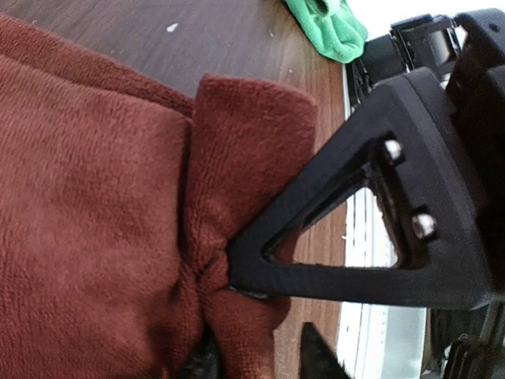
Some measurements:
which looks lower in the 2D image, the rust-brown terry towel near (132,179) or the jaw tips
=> The jaw tips are lower in the 2D image.
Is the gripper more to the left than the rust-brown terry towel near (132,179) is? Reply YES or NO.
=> NO.
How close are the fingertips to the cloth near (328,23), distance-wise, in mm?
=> About 268 millimeters straight-line.
